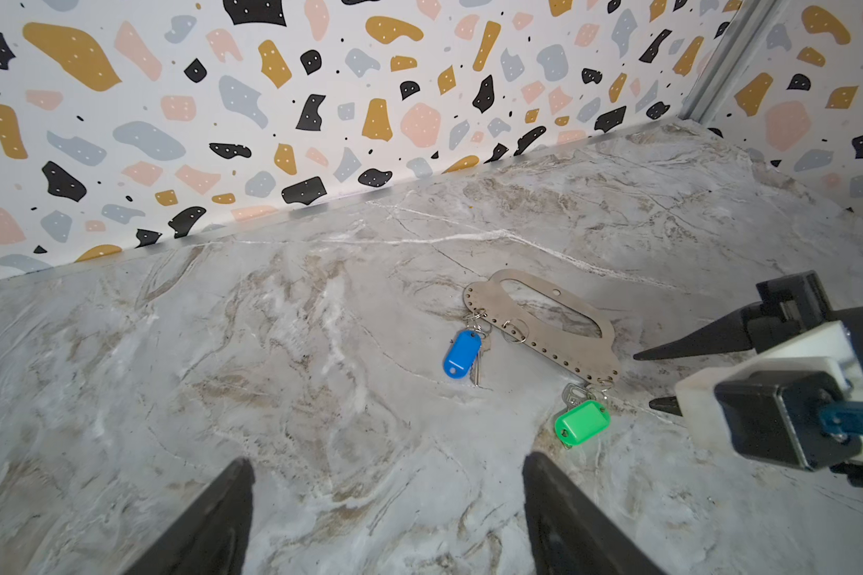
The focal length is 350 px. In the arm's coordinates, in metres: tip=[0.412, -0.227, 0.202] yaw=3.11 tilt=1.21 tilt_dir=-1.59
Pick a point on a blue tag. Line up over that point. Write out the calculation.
Blue tag: at (460, 360)
Going straight down, the gripper lands at: (387, 567)
Gap right in the picture ~ 0.068 m
Gap up in the picture ~ 0.136 m
Picture right, in the arm's axes = (cos(yaw), sin(yaw)) = (cos(3.11), sin(3.11)) = (-1.000, 0.032)
Picture up, in the arm's axes = (-sin(yaw), cos(yaw)) = (-0.032, -1.000)
Move = gap right * picture right + gap up * picture up = 0.068 * (-1.000, 0.032) + 0.136 * (-0.032, -1.000) = (-0.072, -0.134) m
Target = tip + move = (0.412, -0.227) + (-0.072, -0.134) = (0.340, -0.361) m
Length of the move = sqrt((-0.072)**2 + (-0.134)**2) = 0.152 m
Lined up already (within 0.02 m)? 0.152 >= 0.02, so no
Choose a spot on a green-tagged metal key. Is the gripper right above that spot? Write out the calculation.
Green-tagged metal key: at (585, 419)
Going straight down, the gripper lands at: (387, 567)
Gap right in the picture ~ 0.158 m
Gap up in the picture ~ 0.084 m
Picture right, in the arm's axes = (cos(yaw), sin(yaw)) = (cos(3.11), sin(3.11)) = (-1.000, 0.032)
Picture up, in the arm's axes = (-sin(yaw), cos(yaw)) = (-0.032, -1.000)
Move = gap right * picture right + gap up * picture up = 0.158 * (-1.000, 0.032) + 0.084 * (-0.032, -1.000) = (-0.161, -0.079) m
Target = tip + move = (0.412, -0.227) + (-0.161, -0.079) = (0.251, -0.306) m
Length of the move = sqrt((-0.161)**2 + (-0.079)**2) = 0.179 m
Lined up (within 0.02 m)? 0.179 >= 0.02, so no
